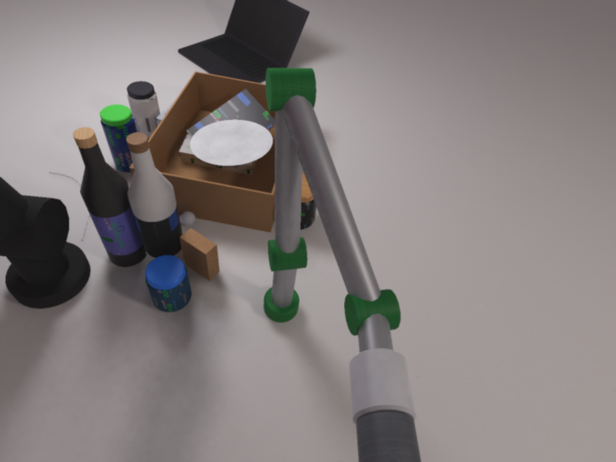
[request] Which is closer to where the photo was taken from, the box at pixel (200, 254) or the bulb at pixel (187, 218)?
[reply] The box is closer to the camera.
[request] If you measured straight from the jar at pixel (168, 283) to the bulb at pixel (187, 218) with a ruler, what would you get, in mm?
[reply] I'd say 219 mm.
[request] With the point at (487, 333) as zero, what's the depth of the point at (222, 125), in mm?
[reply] Roughly 205 mm farther from the camera.
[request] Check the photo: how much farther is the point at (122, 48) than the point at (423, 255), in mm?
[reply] 424 mm more distance.
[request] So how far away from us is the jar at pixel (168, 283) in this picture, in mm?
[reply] Looks like 703 mm.
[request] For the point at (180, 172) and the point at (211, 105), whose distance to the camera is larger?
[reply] The point at (211, 105), I'd say.
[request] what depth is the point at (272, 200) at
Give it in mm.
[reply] It's 842 mm away.
